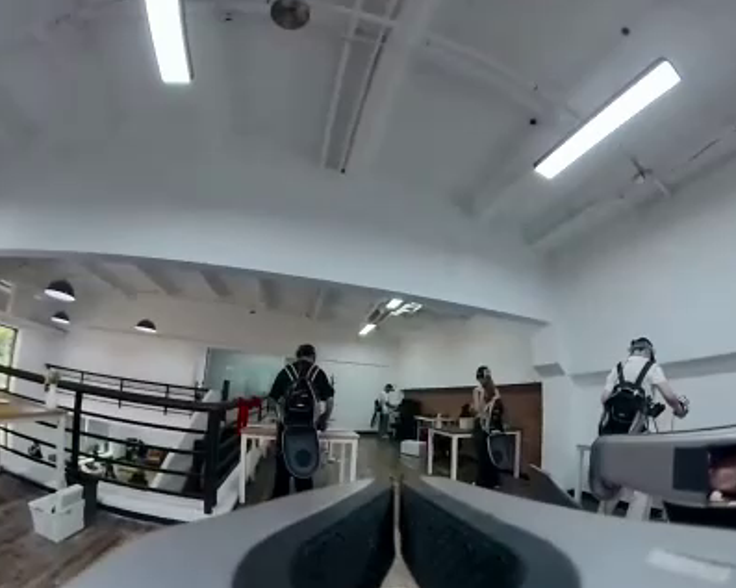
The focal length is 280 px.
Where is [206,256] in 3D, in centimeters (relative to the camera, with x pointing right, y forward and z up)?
(-134.0, 222.7, 33.7)

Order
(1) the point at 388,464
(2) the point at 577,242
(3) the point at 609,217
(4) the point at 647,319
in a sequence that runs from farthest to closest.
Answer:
(1) the point at 388,464, (2) the point at 577,242, (3) the point at 609,217, (4) the point at 647,319

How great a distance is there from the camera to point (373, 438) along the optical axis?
219.09 inches

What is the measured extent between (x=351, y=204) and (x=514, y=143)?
1650 millimetres

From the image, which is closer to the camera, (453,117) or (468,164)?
(453,117)

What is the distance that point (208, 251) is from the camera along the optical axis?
2.244 m

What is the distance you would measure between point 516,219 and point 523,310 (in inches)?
43.83

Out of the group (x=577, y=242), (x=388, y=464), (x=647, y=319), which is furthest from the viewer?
(x=388, y=464)

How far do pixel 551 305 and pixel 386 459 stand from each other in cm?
359.8

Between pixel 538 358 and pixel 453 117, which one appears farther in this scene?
pixel 538 358

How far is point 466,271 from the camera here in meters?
2.837

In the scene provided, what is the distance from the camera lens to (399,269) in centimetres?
263.8

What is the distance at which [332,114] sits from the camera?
224.6 cm

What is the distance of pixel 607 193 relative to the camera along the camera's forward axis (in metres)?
2.253

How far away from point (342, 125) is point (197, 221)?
1.492 meters

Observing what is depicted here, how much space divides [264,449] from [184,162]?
3.883m

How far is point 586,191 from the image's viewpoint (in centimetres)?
239.7

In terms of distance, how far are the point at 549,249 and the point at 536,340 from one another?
121.3 centimetres

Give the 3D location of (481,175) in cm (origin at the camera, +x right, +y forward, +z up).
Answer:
(115.3, 275.7, 128.4)

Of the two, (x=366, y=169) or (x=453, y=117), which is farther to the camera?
(x=366, y=169)

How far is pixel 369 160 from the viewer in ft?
8.898

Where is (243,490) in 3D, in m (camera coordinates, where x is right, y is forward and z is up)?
(-1.240, 2.166, -1.811)

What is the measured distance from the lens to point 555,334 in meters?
2.819
